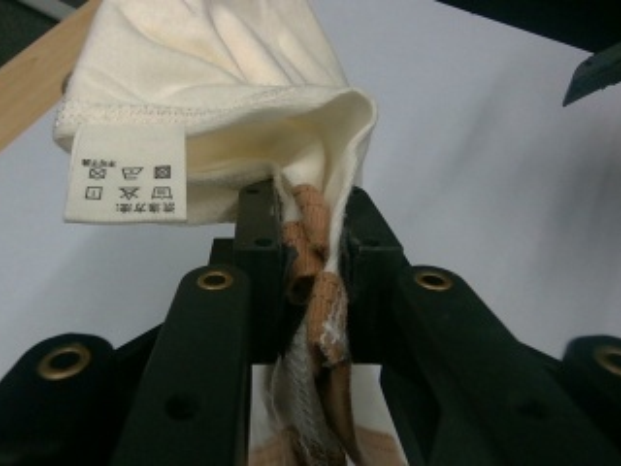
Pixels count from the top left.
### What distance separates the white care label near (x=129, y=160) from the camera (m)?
The camera is 0.093 m from the white care label near (x=129, y=160).

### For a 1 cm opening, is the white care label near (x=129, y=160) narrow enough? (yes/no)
No

